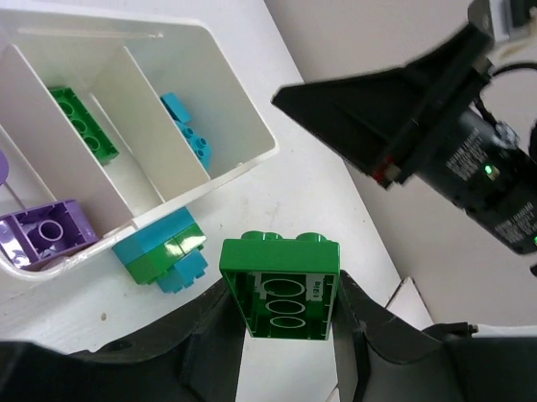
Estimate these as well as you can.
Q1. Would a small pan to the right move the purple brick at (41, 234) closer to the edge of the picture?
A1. yes

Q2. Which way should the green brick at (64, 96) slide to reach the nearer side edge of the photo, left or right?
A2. left

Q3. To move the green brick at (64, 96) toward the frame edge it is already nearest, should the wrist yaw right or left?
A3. right

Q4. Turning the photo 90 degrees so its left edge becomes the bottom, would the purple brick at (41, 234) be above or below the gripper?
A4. below

